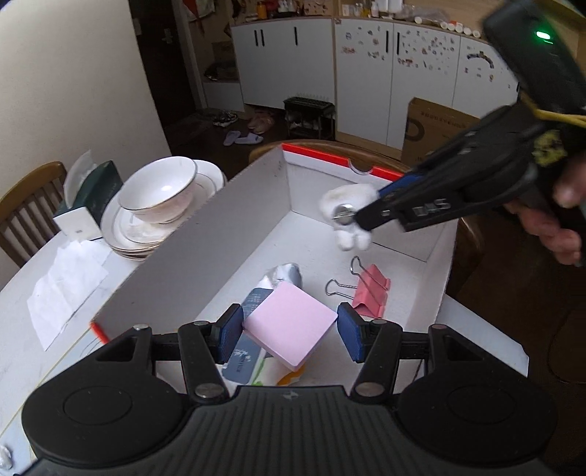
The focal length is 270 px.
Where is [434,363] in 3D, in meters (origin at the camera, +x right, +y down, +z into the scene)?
(0.044, 0.036, 0.069)

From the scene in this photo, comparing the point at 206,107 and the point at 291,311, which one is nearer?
the point at 291,311

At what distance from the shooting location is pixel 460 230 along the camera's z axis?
339mm

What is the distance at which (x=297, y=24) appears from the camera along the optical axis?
1505 millimetres

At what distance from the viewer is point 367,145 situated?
189.9 cm

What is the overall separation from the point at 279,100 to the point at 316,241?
7.067ft

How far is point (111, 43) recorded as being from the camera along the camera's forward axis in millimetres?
710

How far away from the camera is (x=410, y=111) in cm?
135.4

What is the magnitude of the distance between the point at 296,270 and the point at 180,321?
139 millimetres

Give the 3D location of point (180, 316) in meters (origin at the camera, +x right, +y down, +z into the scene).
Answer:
(-0.115, 0.076, 0.264)

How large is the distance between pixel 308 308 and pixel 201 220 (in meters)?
0.148

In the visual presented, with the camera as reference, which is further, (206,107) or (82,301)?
(206,107)

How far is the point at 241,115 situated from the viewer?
2518 mm

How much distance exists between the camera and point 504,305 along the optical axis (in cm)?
98.2

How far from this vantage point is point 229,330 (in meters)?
0.119

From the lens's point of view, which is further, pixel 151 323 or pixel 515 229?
pixel 515 229

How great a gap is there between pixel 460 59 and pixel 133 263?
1737 millimetres

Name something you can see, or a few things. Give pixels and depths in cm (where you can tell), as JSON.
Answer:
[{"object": "blue card", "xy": [242, 359], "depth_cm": 22.3}, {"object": "tissue box", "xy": [92, 198], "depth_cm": 37.1}, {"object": "open cardboard box", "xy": [205, 249], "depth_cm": 27.0}, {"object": "pink binder clip", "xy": [370, 289], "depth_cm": 27.0}, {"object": "crumpled packet", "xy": [286, 275]}, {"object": "white table", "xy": [22, 348]}]
